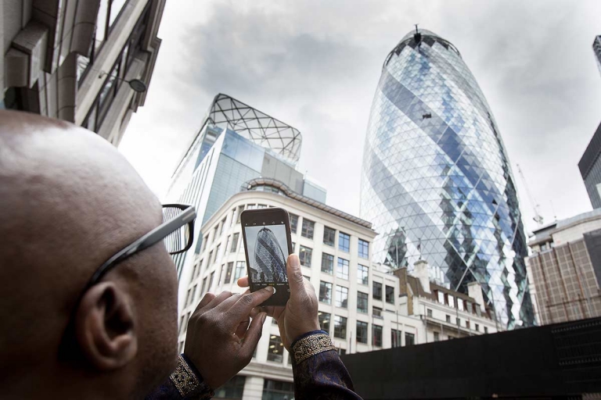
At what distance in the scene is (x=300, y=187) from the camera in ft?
194

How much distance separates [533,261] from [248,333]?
181 ft

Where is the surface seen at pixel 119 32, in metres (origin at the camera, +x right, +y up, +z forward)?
(-5.30, 4.91, 10.08)

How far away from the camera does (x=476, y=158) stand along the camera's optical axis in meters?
78.4

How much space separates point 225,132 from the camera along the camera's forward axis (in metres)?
55.7

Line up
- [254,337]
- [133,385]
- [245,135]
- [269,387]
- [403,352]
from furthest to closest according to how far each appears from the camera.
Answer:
[245,135], [269,387], [403,352], [254,337], [133,385]

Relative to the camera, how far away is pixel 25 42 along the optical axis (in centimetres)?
553

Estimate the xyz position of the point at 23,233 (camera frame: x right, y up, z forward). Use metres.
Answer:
(-0.54, -0.06, 0.67)

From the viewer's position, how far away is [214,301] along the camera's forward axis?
5.39 feet

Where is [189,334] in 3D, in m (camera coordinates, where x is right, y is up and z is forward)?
(-0.49, -0.60, 1.52)

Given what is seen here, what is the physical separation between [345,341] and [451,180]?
56987 mm

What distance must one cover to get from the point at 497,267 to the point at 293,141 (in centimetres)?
4897

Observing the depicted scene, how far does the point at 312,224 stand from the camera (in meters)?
34.5

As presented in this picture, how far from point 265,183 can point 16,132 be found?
114ft

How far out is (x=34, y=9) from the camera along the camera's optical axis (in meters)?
5.79

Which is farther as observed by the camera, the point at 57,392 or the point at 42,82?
the point at 42,82

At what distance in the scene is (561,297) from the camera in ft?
135

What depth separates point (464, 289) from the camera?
68562mm

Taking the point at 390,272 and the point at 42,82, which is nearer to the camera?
the point at 42,82

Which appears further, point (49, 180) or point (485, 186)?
point (485, 186)

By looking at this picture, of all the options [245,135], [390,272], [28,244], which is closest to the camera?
[28,244]

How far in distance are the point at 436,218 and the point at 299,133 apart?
3436cm

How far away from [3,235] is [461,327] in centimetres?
4686
